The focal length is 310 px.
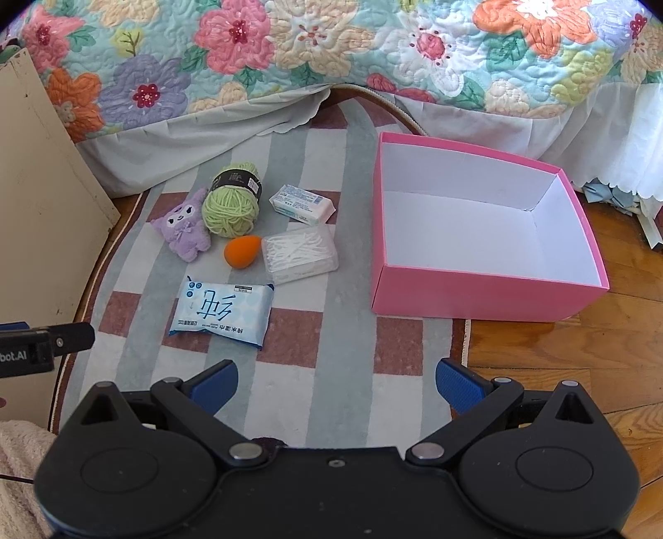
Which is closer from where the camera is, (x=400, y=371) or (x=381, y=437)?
(x=381, y=437)

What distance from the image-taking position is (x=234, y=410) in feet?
1.024

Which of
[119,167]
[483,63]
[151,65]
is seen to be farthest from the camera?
[119,167]

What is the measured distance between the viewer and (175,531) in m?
0.033

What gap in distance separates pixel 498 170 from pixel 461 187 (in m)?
0.064

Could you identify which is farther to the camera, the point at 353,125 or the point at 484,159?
the point at 353,125

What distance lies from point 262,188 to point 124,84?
0.317 meters

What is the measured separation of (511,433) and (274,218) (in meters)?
0.429

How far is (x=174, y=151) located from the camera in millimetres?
462

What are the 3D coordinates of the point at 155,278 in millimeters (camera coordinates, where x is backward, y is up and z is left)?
(-397, 19, 266)

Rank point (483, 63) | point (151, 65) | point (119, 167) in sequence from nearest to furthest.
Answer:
point (483, 63)
point (151, 65)
point (119, 167)

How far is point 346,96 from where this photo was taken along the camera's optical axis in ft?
1.443

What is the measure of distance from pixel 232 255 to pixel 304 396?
19.5 cm

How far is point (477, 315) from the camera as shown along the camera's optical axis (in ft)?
1.121

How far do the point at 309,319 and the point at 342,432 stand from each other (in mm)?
136

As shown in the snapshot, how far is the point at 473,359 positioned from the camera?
33.7cm

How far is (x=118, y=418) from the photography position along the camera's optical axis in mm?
59

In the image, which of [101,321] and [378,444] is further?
[101,321]

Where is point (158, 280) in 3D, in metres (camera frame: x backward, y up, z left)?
(-0.395, 0.016, 0.259)

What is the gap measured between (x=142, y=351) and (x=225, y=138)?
1.240 feet

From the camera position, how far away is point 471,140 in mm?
390

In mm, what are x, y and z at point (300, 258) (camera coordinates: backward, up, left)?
(-374, 40, 43)

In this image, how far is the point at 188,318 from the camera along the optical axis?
0.333 meters
